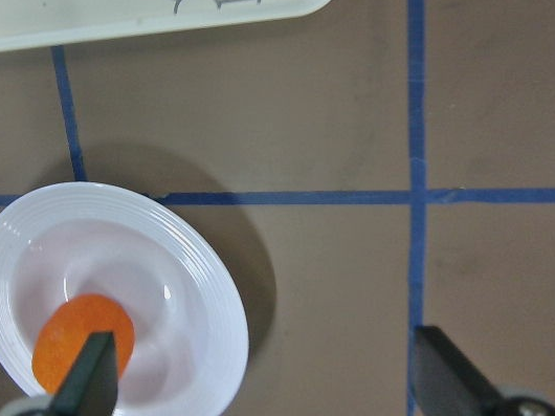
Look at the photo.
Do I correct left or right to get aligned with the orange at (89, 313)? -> Left.
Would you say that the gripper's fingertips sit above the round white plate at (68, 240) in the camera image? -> No.
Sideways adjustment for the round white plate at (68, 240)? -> Left 13.3 centimetres.
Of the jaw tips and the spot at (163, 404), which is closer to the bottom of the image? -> The spot at (163, 404).
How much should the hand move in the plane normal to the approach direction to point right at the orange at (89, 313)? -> Left 11.3 centimetres / down 7.4 centimetres.
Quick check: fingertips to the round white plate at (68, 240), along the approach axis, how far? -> Approx. 21.2 centimetres.
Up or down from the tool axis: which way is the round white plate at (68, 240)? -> Down.
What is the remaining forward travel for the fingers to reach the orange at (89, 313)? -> Approx. 19.2 centimetres.
